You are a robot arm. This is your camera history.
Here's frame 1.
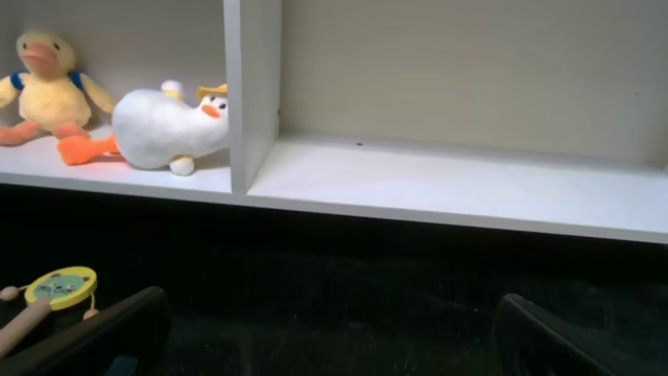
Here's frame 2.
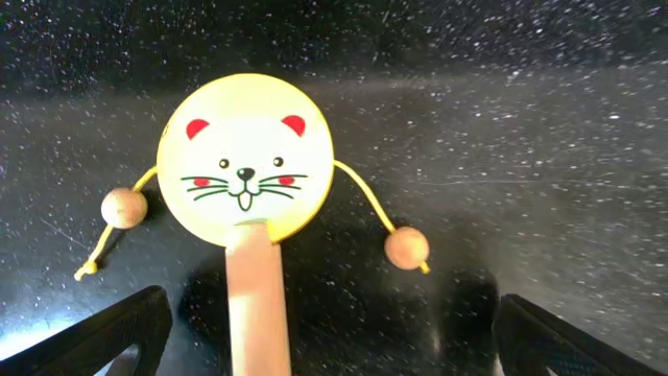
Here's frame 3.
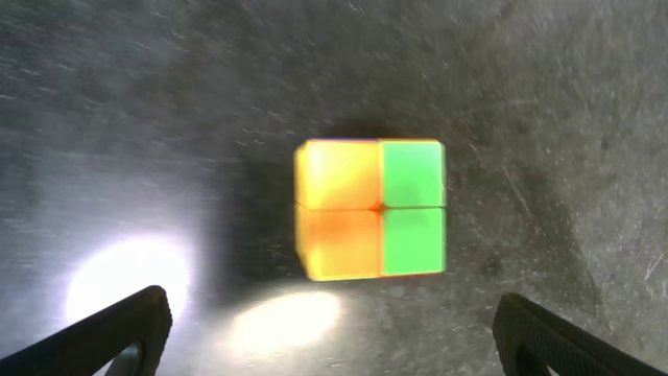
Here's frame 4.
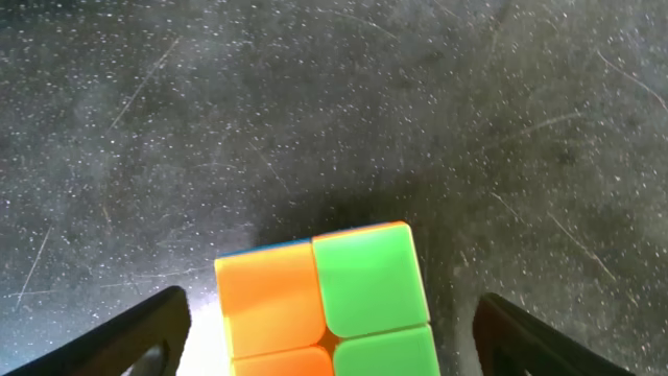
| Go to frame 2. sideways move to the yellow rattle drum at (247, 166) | 2 centimeters left. |
